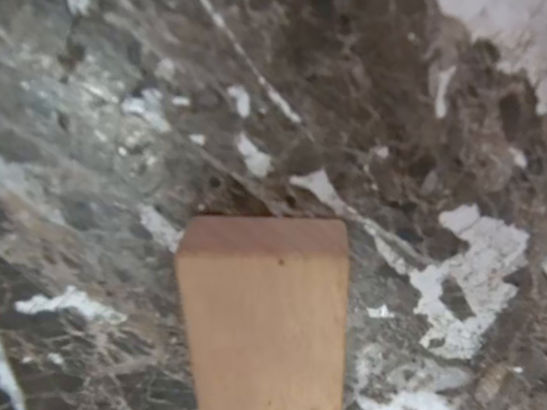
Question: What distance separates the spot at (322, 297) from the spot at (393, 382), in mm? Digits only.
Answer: 43

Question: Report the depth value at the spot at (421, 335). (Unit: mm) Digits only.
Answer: 109

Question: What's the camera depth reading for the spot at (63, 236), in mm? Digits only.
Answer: 106

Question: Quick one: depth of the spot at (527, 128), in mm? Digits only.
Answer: 88

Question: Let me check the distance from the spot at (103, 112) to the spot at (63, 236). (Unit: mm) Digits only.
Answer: 25

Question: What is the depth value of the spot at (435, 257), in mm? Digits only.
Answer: 101

